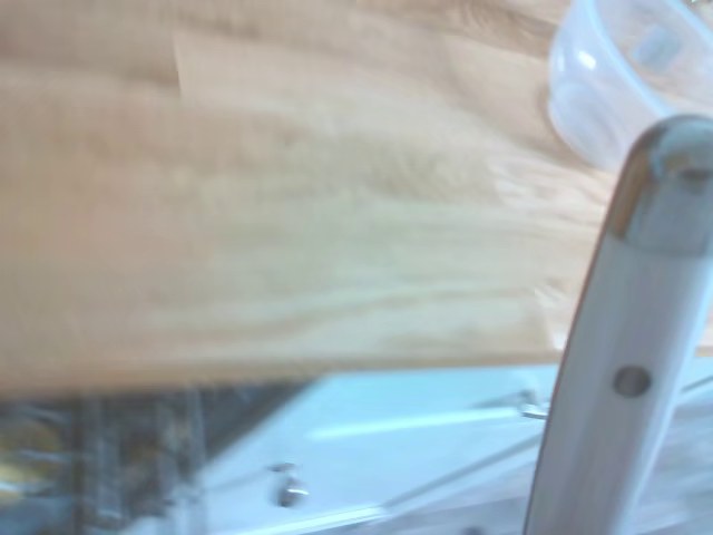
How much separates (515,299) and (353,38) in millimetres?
186

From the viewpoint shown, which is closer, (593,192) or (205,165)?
(205,165)

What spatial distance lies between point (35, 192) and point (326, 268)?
12.6 cm

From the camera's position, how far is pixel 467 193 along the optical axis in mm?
397

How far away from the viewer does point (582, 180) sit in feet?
1.538

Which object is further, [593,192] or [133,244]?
[593,192]

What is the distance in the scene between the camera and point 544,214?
1.388ft

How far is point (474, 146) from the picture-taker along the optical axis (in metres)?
0.420

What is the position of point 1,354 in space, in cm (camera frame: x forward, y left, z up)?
(22.7, 12.3, -2.8)

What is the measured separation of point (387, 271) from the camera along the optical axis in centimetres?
33.4

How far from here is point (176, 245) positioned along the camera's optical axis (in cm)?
28.0

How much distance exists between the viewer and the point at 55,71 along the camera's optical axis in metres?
0.290

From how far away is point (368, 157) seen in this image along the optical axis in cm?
36.7

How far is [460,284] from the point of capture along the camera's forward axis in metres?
0.356

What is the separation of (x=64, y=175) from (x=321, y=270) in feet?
0.378

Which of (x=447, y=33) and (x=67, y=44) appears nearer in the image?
(x=67, y=44)

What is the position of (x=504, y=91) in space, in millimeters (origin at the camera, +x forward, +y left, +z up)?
(471, -97, 126)

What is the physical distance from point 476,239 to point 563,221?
81 millimetres

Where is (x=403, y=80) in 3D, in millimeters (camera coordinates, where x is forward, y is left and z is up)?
(416, -24, 119)

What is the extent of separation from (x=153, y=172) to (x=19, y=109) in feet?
0.184

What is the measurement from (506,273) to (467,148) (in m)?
0.087
